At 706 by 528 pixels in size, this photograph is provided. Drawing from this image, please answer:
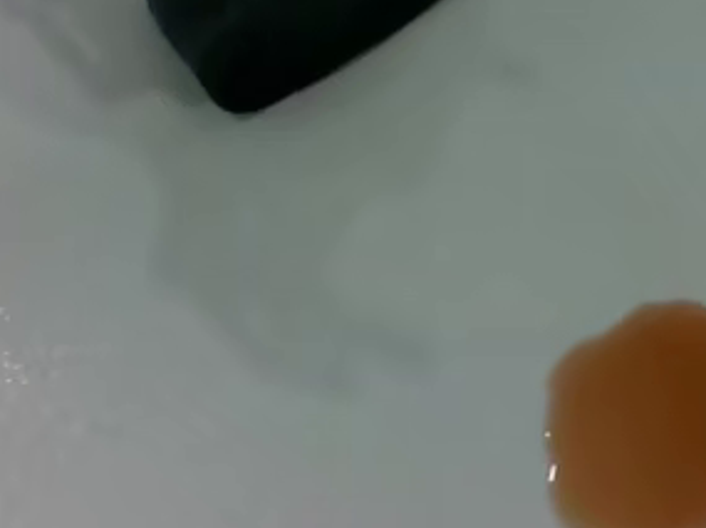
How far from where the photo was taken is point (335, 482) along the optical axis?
0.29 meters

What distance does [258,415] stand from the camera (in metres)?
0.31

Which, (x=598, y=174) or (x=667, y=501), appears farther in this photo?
(x=598, y=174)

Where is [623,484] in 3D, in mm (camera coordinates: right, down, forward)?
(50, 41, 279)

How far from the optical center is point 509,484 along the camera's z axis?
0.29 metres

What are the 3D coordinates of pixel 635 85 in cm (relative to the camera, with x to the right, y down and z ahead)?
(6.2, -3.9, 32.3)

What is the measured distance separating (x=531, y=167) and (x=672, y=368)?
2.23 inches

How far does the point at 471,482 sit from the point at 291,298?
0.190ft

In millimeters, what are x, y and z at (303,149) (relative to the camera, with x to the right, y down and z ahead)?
(-11, -26, 336)

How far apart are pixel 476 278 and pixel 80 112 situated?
10.8 cm

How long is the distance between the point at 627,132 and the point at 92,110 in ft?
0.41

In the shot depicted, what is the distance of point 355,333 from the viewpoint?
31.0 cm

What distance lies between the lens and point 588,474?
282 mm

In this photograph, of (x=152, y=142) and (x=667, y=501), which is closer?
(x=667, y=501)

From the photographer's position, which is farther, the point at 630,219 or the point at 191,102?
the point at 191,102

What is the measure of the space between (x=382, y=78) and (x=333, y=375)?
7.3 centimetres

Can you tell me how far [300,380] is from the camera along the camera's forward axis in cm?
30.8

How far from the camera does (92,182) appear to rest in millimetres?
347

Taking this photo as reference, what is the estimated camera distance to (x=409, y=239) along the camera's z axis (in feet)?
1.04

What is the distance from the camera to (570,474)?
0.28 meters
